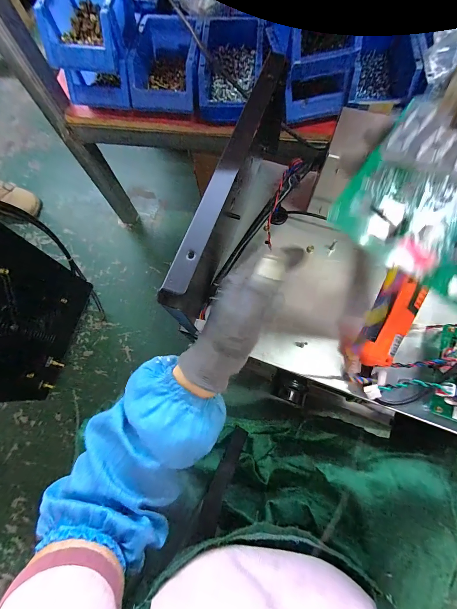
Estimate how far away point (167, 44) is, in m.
0.451
